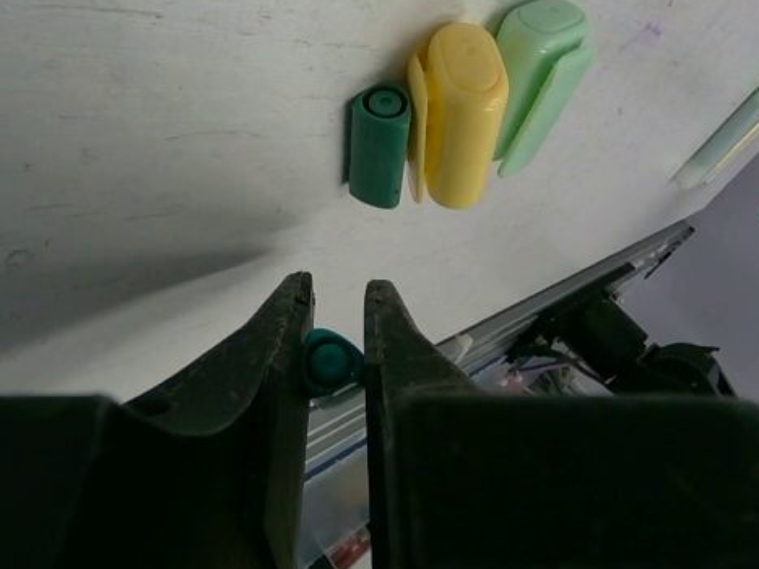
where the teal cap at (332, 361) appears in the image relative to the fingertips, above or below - Below.
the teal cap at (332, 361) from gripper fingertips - 0.9 in.
